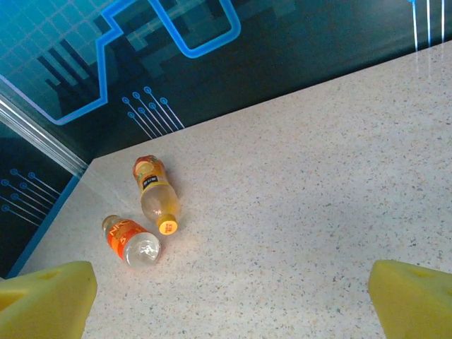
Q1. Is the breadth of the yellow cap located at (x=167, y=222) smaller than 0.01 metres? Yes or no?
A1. no

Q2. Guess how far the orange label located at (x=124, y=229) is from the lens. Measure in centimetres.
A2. About 43.7 centimetres from the camera.

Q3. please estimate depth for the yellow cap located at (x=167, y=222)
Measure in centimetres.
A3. Its depth is about 42.5 centimetres.

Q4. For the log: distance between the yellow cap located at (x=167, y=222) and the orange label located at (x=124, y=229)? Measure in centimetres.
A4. They're about 7.3 centimetres apart.

